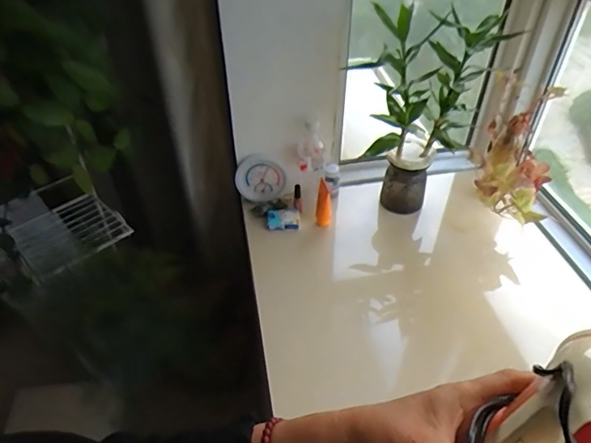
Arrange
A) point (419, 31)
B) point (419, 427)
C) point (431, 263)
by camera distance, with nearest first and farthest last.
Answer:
point (419, 427) < point (419, 31) < point (431, 263)

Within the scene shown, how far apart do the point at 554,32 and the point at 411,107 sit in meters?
0.36

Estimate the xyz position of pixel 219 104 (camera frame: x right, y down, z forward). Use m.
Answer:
(-0.197, -0.305, 1.189)

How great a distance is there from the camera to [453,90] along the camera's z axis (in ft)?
2.98

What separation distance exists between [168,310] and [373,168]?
0.63m

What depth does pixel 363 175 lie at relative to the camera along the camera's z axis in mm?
1204

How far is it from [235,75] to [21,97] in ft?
1.32

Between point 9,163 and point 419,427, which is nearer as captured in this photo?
point 419,427

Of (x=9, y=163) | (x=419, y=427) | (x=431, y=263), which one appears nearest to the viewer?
(x=419, y=427)

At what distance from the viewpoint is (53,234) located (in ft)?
4.03

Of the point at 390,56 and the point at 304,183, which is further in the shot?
the point at 304,183

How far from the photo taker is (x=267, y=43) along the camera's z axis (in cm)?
102.3

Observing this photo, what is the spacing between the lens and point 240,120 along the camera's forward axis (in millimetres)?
1078

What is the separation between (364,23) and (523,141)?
45.1 centimetres

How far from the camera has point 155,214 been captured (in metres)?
1.40

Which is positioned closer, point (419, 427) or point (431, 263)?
point (419, 427)

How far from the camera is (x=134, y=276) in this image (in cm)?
99.3

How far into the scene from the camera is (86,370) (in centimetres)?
129.4

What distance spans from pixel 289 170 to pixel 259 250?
20.3 cm

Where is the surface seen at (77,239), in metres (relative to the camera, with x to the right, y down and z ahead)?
(-0.548, 0.046, 1.146)

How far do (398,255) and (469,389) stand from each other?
94.9cm

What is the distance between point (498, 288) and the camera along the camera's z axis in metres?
1.13

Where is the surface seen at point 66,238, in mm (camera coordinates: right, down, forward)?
(-578, 44, 1152)
